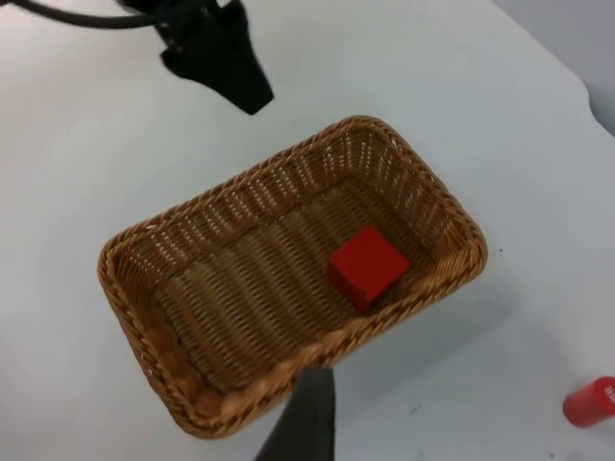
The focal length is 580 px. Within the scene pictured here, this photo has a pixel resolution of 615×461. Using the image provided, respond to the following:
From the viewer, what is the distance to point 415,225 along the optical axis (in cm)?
55.9

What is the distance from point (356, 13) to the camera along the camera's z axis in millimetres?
717

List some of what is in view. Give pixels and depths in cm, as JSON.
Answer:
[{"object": "red cylinder", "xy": [591, 401], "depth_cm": 45.0}, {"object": "basket", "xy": [289, 159], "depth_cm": 53.8}, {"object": "cube", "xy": [367, 266], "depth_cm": 48.8}]

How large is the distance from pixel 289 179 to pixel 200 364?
18.9 cm

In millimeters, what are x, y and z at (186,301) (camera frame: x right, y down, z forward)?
(-108, 49, 529)

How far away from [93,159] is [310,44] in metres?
0.282

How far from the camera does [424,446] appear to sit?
48.5cm

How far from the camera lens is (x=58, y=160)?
615mm

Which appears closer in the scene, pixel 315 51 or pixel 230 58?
pixel 230 58

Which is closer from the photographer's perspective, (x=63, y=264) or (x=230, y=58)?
(x=230, y=58)

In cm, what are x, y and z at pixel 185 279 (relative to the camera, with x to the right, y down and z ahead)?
(-11.1, 3.0, 54.0)

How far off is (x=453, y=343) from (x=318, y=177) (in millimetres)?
201

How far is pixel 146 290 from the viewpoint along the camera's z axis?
20.64 inches

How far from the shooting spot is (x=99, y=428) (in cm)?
49.1

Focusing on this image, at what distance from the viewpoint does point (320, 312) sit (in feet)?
1.722

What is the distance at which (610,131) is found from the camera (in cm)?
66.6

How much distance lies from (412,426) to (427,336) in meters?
0.081

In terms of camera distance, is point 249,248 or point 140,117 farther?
point 140,117
